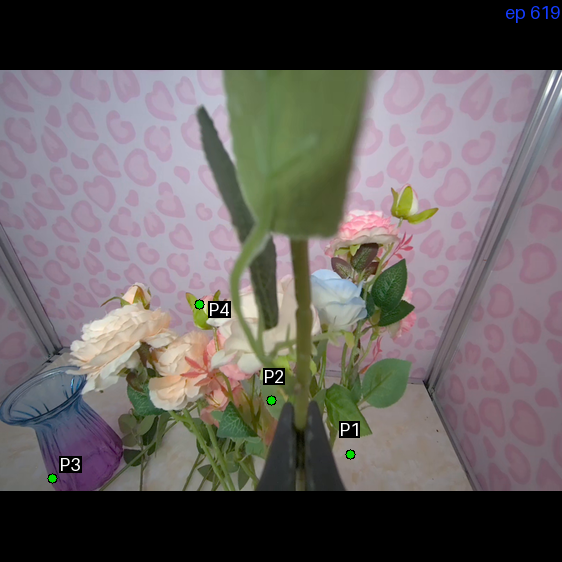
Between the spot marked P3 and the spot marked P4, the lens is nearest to the spot marked P4.
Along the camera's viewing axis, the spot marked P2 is nineteen centimetres out.
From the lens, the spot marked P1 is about fifty-one centimetres away.
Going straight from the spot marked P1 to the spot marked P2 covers forty-six centimetres.
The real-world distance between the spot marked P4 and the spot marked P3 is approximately fifty centimetres.
